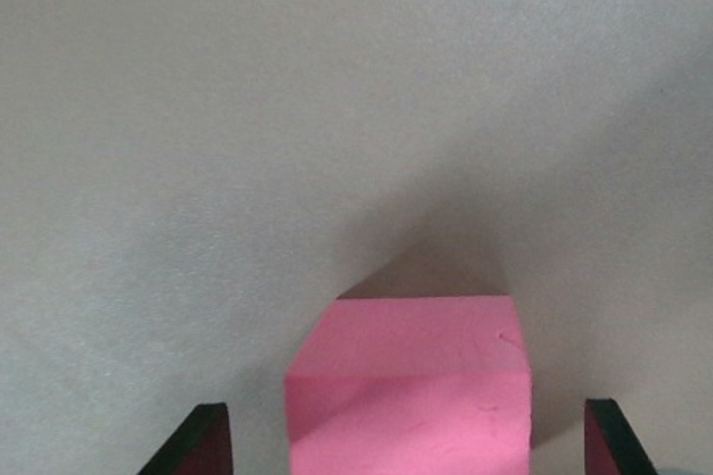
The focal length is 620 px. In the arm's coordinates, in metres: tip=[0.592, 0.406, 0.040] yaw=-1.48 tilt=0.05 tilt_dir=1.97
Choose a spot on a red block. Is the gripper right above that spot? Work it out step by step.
Red block: pixel (410, 431)
Where the gripper would land: (408, 413)
Gap right in the picture ≈ 0.002 m
Gap up in the picture ≈ 0.004 m
Picture right, in the arm's axes = (cos(yaw), sin(yaw)) = (cos(-1.48), sin(-1.48)) = (0.091, -0.996)
Picture up, in the arm's axes = (-sin(yaw), cos(yaw)) = (0.996, 0.091)
Move = gap right * picture right + gap up * picture up = 0.002 * (0.091, -0.996) + 0.004 * (0.996, 0.091) = (0.004, -0.002) m
New position = tip + move = (0.592, 0.406) + (0.004, -0.002) = (0.596, 0.404) m
Distance to move = sqrt(0.004^2 + (-0.002)^2) = 0.004 m
Lined up (within 0.02 m)? 0.004 < 0.02, so yes
